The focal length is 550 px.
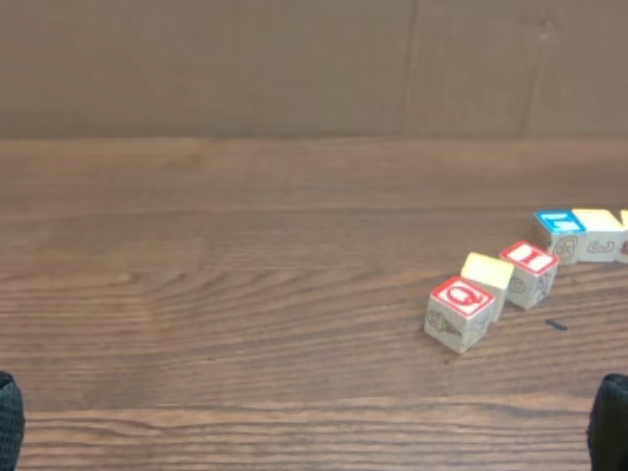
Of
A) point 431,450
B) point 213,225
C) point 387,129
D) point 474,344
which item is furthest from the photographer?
point 387,129

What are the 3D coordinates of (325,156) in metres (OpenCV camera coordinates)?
(0.012, -0.083, 0.573)

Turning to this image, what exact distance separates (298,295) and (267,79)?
0.30m

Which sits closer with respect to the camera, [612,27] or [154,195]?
[154,195]

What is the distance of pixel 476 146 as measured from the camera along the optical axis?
608mm

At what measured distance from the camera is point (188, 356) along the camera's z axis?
0.33 metres

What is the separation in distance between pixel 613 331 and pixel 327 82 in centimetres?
38.0

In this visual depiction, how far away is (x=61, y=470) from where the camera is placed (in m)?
0.26

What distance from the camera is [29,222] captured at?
45.2cm

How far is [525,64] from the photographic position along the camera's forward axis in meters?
0.60

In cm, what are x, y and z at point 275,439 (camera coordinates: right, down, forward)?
(-2.0, 10.4, 28.2)

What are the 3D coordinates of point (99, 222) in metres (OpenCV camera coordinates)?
(-0.182, -0.011, 0.455)

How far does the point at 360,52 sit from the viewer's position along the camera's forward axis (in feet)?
1.91

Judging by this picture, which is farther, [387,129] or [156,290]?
[387,129]

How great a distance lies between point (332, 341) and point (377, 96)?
35.2cm

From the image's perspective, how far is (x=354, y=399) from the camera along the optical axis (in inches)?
12.03

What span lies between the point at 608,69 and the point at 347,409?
0.52 metres

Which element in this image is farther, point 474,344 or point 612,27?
point 612,27

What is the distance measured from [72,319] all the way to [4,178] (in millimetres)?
242

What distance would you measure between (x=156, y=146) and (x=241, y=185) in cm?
13.6

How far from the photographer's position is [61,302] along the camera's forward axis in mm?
367

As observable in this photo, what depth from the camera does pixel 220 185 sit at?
0.52 m

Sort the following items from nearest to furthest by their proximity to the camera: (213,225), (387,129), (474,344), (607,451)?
(607,451) < (474,344) < (213,225) < (387,129)
